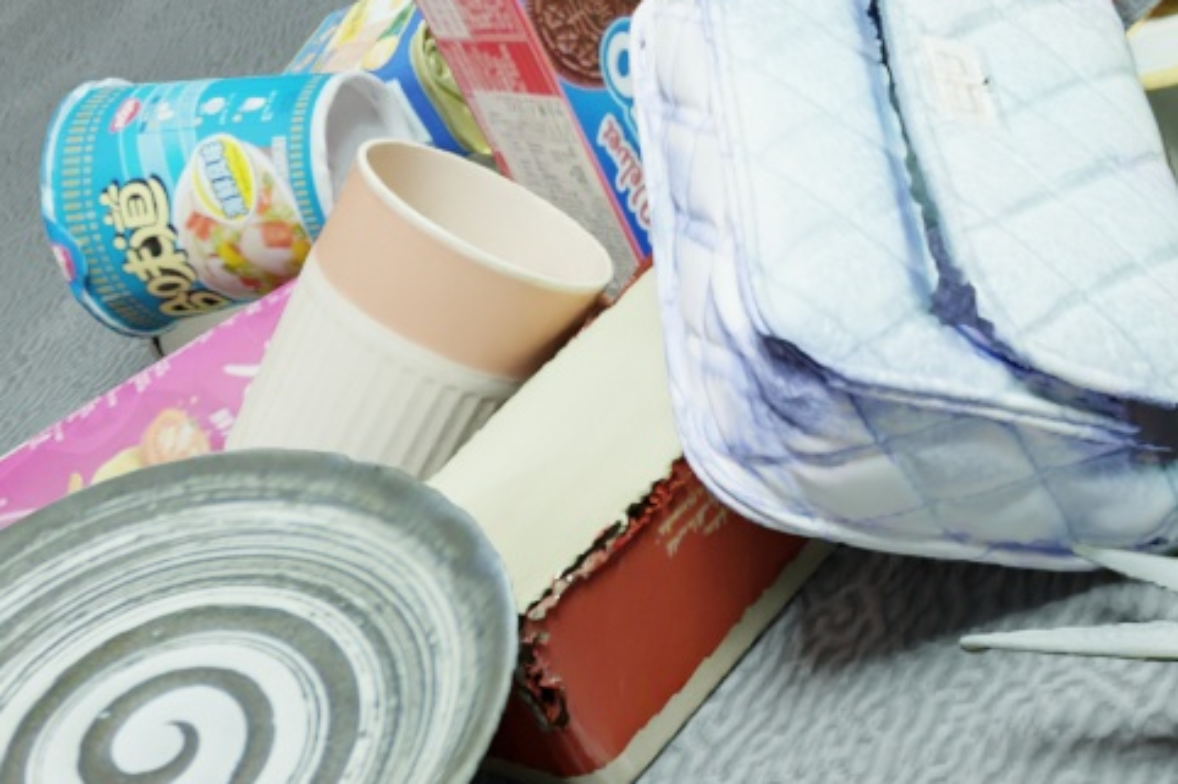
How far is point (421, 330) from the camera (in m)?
0.640
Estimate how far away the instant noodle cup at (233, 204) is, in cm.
81.2
